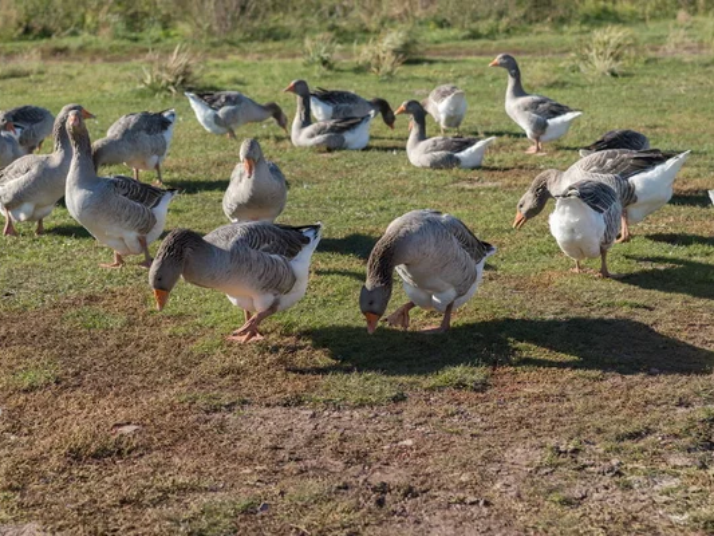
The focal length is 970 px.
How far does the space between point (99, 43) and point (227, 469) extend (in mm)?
22620

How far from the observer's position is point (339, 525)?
4.74 m

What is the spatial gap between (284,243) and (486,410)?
2.05 metres

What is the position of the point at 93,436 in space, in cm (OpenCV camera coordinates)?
(-153, 98, 563)

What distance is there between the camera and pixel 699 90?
1813 centimetres

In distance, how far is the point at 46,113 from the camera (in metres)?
13.7

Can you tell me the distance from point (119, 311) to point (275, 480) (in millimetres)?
3152

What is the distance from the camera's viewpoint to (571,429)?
5.71 metres

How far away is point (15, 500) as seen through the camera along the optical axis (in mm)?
4979

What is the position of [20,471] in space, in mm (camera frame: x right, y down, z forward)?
(-1829, 1104, 5271)

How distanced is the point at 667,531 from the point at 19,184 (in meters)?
7.25

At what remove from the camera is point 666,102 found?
56.0ft

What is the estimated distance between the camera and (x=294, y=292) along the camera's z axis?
7.22 meters

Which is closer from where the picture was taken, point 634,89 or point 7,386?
point 7,386

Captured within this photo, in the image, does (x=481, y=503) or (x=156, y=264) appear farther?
(x=156, y=264)

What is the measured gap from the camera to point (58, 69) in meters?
22.6

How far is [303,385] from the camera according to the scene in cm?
641

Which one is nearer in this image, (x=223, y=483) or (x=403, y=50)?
(x=223, y=483)

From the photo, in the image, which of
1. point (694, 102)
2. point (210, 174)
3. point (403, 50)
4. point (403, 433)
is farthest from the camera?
point (403, 50)

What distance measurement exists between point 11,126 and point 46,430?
7198 millimetres

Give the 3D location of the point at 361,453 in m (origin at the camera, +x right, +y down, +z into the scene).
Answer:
(0.02, 1.05, 5.48)

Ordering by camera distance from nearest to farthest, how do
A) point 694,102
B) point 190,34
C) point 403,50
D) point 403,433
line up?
point 403,433
point 694,102
point 403,50
point 190,34

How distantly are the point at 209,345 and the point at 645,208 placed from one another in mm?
4729
